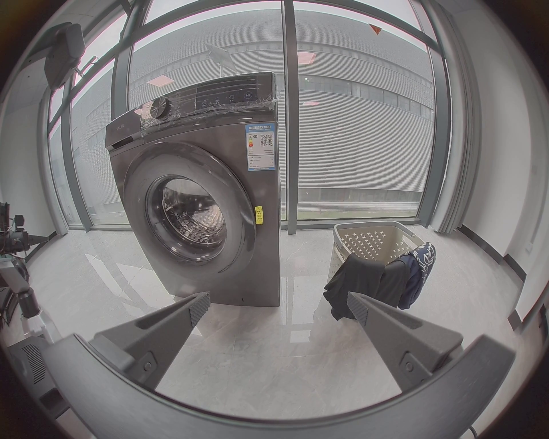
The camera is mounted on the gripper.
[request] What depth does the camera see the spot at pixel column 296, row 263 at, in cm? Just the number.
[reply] 89.7
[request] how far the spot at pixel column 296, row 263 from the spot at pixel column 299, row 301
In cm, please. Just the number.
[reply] 27.3
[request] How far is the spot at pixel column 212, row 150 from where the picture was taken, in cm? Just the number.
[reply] 32.7
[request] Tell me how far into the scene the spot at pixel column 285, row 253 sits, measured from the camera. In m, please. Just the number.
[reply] 0.983
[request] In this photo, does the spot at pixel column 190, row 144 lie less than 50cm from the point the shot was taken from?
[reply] Yes.
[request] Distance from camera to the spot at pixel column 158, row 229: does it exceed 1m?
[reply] No.
